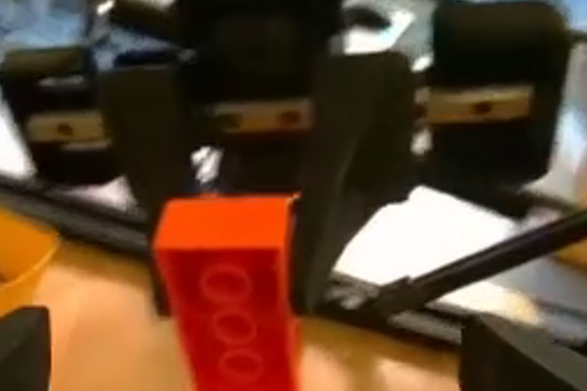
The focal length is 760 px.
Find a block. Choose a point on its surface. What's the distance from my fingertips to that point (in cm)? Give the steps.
Where the fingertips would meet: at (258, 346), depth ≈ 11.0 cm
Block: at (229, 299), depth ≈ 20.5 cm
Forward = object depth - fingertip depth = 20.5 - 11.0 = 9.5 cm
Right of the fingertips ≈ 0.1 cm
Down from the fingertips ≈ 0.4 cm
Total distance = sqrt(forward^2 + right^2 + down^2) = sqrt(9.5^2 + 0.1^2 + 0.4^2) = 9.5 cm
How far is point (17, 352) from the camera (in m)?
0.090
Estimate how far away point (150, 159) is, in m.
0.272
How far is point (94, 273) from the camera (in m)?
0.700
